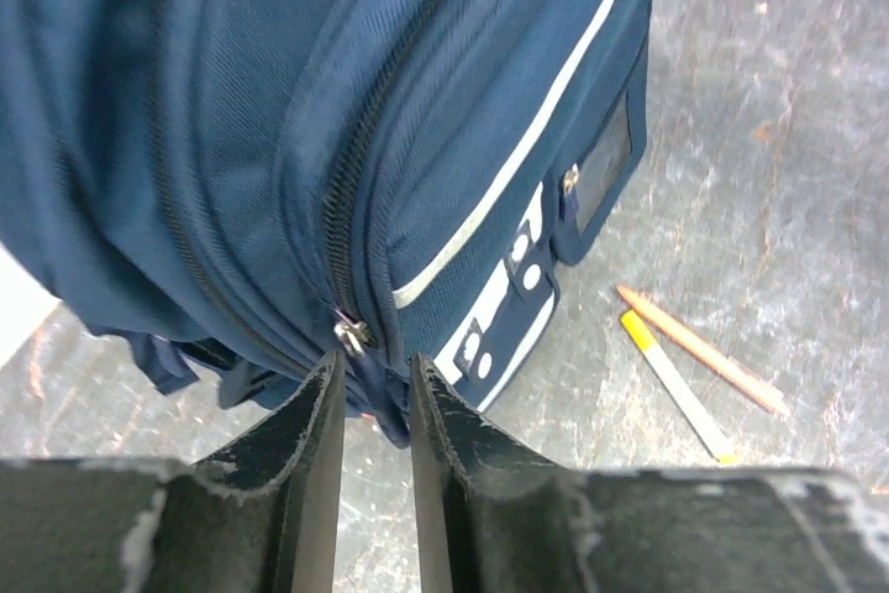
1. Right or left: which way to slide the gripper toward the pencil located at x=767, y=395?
right
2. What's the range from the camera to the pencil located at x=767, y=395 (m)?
0.374
